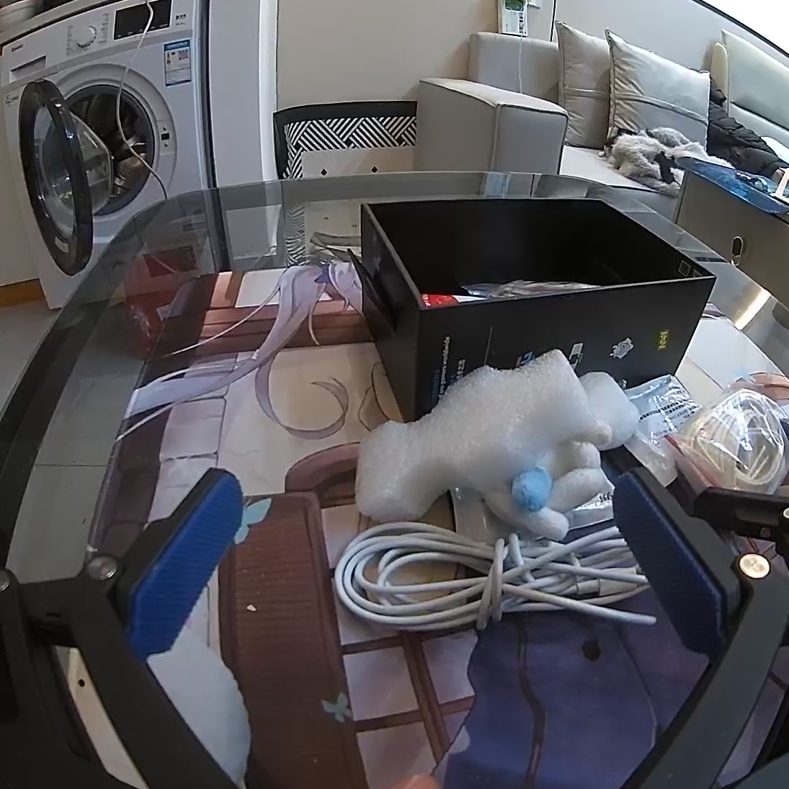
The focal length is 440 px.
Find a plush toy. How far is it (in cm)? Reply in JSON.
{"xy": [522, 437], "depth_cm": 14.1}
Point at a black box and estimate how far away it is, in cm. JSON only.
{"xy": [630, 327], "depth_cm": 20.9}
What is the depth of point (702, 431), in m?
0.176
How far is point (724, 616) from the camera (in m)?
0.052
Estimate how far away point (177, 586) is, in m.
0.068
